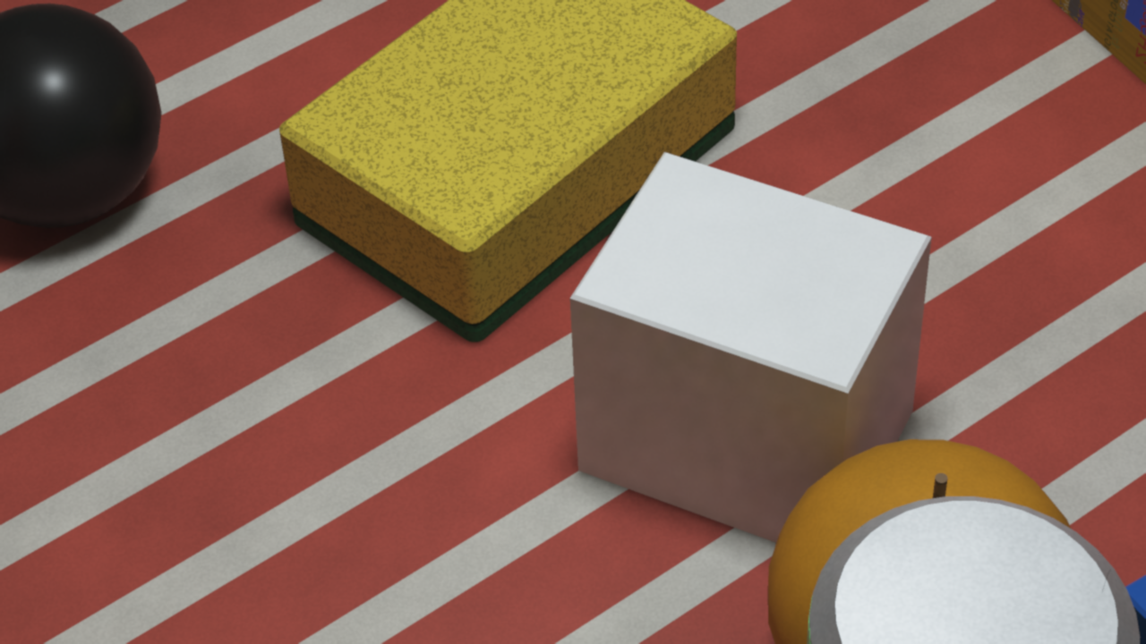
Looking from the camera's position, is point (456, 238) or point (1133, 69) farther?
point (1133, 69)

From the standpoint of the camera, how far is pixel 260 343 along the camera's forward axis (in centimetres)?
62.6

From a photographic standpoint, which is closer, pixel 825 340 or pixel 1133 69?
pixel 825 340

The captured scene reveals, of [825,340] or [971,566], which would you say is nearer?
[971,566]

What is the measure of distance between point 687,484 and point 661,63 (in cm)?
11.7

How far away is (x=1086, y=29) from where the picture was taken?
2.265ft

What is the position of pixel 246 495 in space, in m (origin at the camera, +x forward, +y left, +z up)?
(0.595, 0.077, -0.041)

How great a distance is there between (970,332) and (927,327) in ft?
0.035

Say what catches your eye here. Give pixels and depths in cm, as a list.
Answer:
- block (742, 343): 53.9 cm

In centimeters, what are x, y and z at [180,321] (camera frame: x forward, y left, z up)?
(63.2, 9.8, 0.0)

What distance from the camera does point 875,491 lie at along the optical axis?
51.5 cm

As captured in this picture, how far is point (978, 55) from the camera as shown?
687mm

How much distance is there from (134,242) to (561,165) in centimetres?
11.7

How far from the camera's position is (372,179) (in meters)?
0.613

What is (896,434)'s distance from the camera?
23.42 inches

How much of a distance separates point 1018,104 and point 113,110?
0.238 m

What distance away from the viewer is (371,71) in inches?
25.12

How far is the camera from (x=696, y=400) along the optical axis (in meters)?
0.555
